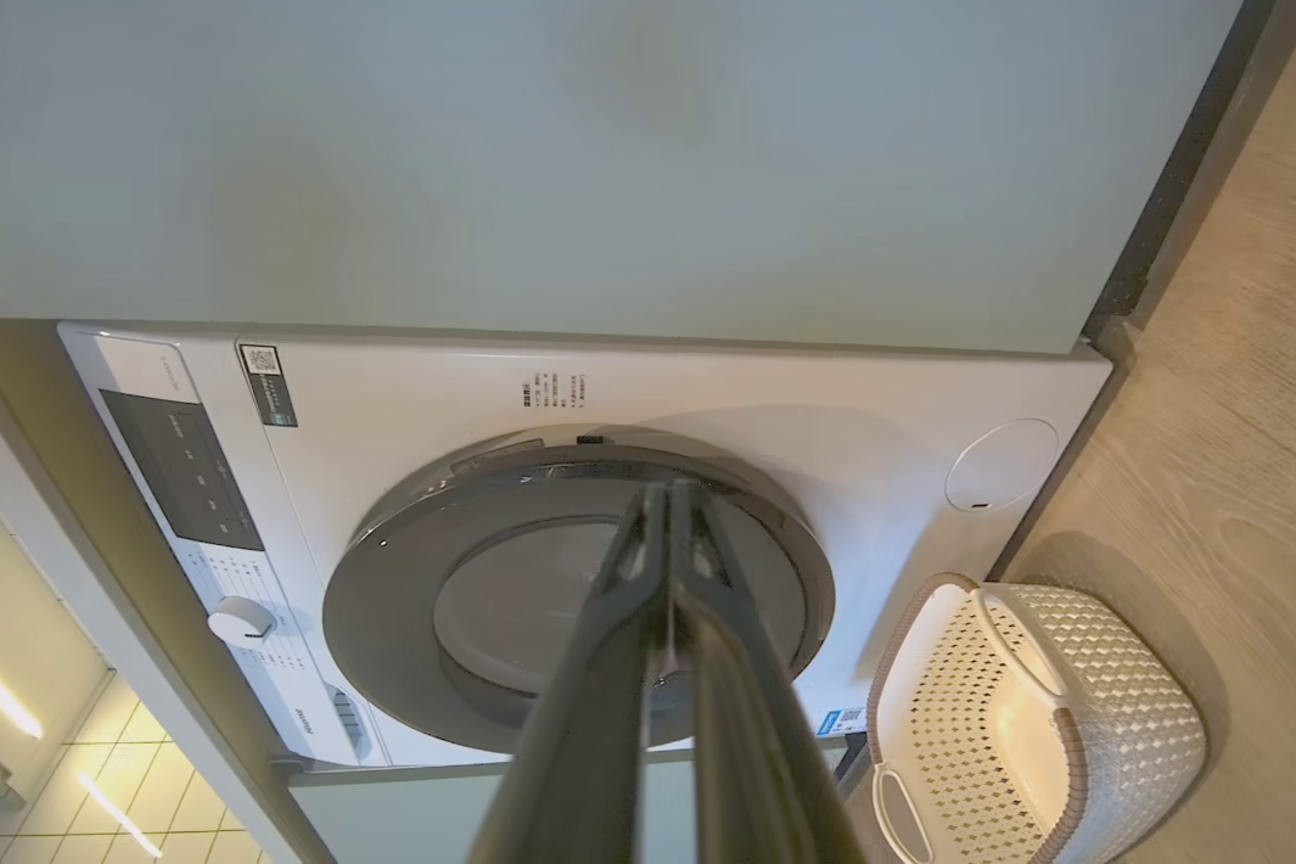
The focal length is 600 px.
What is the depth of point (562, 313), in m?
0.408
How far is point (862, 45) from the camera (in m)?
0.340
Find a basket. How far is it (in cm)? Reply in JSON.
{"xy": [1037, 744], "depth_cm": 60.8}
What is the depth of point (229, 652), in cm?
60.1
